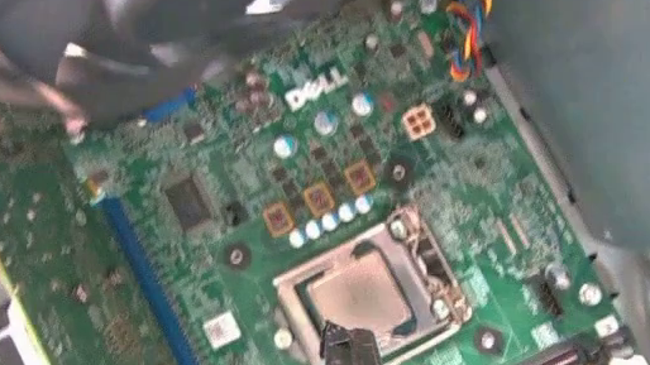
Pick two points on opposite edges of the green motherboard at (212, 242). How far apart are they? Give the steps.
True size ~ 18.7 cm
Edges: (15, 296), (531, 156)
Size in the image = sqrt((531 - 15)**2 + (296 - 156)**2) = 535 px
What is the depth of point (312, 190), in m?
0.20
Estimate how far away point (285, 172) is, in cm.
20.8
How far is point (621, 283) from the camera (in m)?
0.20
